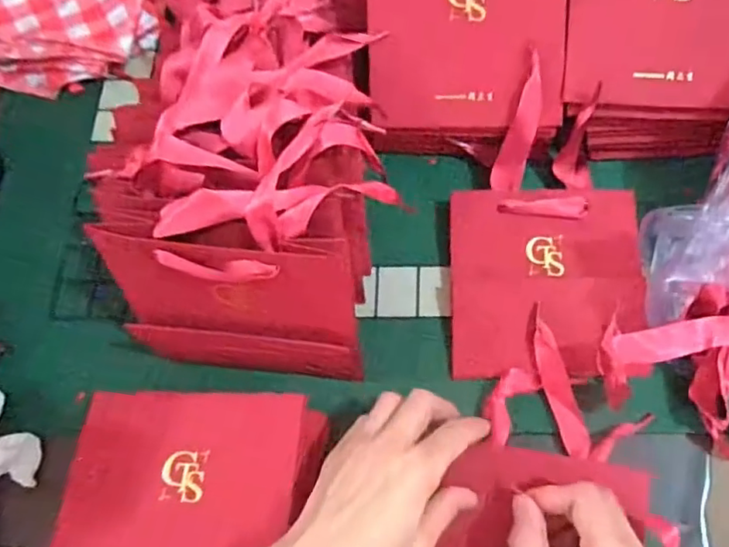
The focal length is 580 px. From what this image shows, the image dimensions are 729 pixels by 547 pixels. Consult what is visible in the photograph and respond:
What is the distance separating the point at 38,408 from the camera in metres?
0.45

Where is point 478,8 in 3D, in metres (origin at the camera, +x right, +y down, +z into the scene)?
(0.084, -0.187, 0.406)

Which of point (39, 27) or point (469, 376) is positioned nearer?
point (469, 376)

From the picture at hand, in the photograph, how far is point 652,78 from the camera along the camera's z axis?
39.1 centimetres

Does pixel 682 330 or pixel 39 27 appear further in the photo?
pixel 39 27

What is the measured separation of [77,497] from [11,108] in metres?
0.35

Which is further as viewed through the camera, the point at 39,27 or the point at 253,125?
the point at 39,27

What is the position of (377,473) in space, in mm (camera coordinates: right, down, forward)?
(10, 107, 315)

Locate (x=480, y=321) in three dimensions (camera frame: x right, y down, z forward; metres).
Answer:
(0.086, 0.035, 0.407)

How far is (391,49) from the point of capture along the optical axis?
16.71 inches

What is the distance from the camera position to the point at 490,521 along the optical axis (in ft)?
1.19

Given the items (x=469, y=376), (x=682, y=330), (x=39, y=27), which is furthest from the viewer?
(x=39, y=27)

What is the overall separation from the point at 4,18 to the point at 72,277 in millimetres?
236

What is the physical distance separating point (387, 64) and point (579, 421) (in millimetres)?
288

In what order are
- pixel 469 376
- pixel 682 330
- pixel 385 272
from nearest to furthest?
pixel 682 330, pixel 469 376, pixel 385 272

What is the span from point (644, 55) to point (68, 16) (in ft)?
1.54

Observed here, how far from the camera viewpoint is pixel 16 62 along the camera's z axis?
0.53 meters

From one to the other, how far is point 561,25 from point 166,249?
0.978ft

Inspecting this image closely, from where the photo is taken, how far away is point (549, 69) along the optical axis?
0.41 metres

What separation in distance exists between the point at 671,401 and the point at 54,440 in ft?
1.43

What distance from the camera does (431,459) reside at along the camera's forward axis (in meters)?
0.32

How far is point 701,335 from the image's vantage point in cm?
33.1

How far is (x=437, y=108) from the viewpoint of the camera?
426 mm
